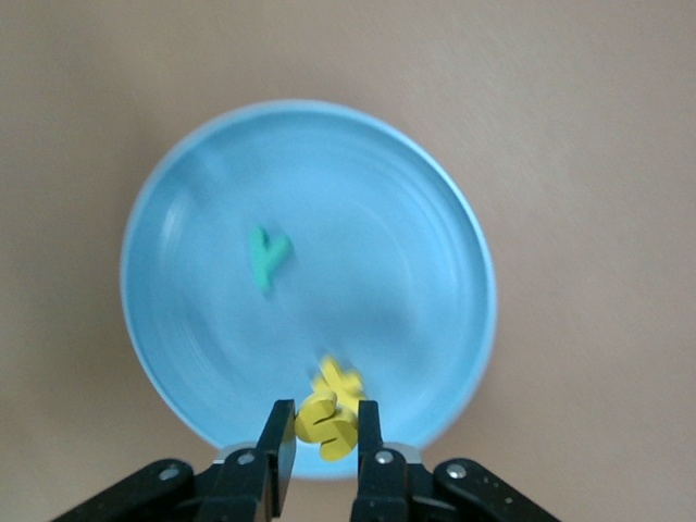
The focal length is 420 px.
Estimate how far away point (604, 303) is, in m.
0.219
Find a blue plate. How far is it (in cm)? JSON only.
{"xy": [383, 287], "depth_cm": 23.0}
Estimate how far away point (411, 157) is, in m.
0.204
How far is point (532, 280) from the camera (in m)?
0.222
